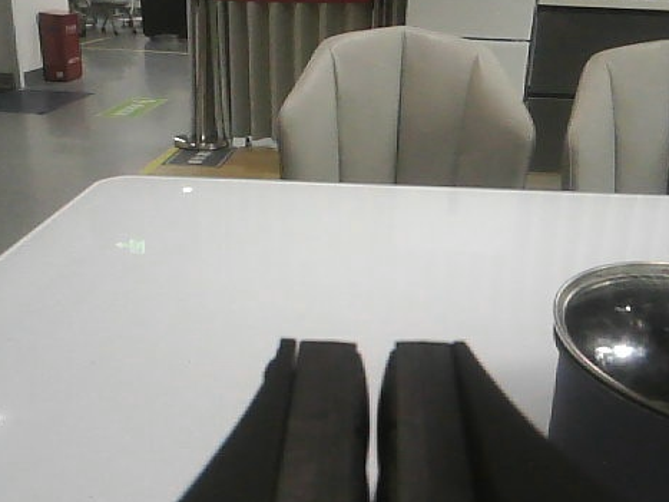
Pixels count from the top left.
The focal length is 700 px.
Give the depth of the pot @ (661, 472) relative to the camera. Measure in cm.

32.0 centimetres

What's the camera depth reading for the spot at pixel (659, 316) (cm)?

37.8 centimetres

Depth estimate for the spot at pixel (224, 479), please. Measure in cm.

8.2 centimetres

Find the distance between the spot at pixel (176, 187) and the camera. Measure in cm.

90.0 centimetres

